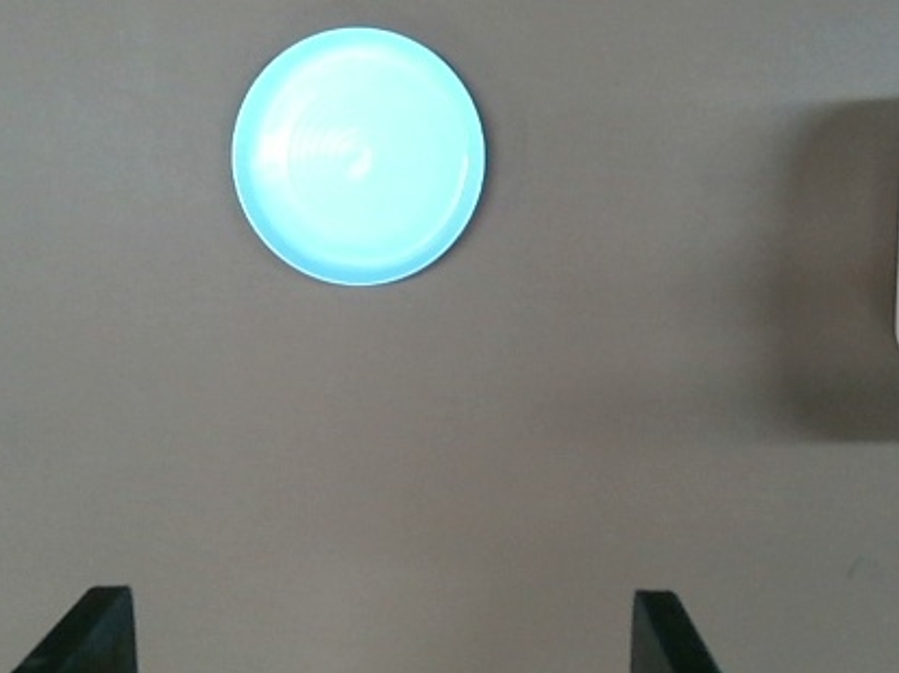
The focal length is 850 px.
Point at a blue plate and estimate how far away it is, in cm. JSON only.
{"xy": [358, 147], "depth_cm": 62.4}
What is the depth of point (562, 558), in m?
0.671
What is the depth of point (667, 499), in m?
0.661
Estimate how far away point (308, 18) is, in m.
0.620
